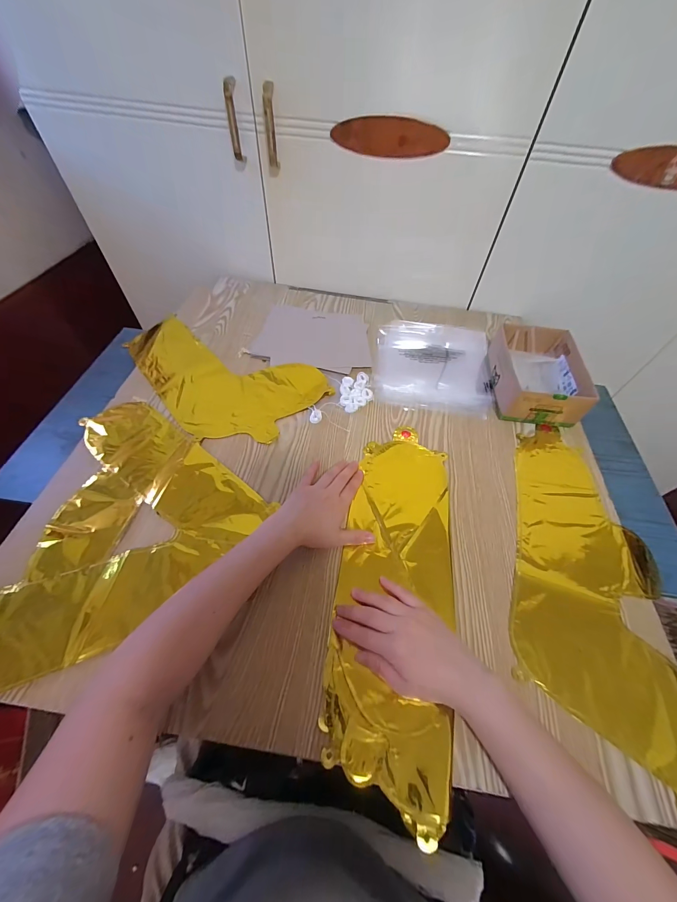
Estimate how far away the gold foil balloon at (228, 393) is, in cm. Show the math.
Edge pixels: (132, 340), (313, 406)
Real size ~ 34.9 cm
Size in pixels = sqrt((313 - 132)**2 + (406 - 340)**2) = 193 px
Focal length ~ 320 px
Distance from the camera = focal length * real size / size in pixels = 320 * 34.9 / 193 = 57.9 cm
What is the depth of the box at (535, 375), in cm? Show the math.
Edge pixels: (491, 388), (596, 388)
Real size ~ 18.5 cm
Size in pixels = 596 - 491 = 105 px
Distance from the camera = focal length * real size / size in pixels = 320 * 18.5 / 105 = 56.4 cm
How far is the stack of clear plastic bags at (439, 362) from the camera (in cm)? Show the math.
Edge pixels: (373, 374), (487, 374)
Real size ~ 22.2 cm
Size in pixels = 487 - 373 = 114 px
Distance from the camera = focal length * real size / size in pixels = 320 * 22.2 / 114 = 62.3 cm
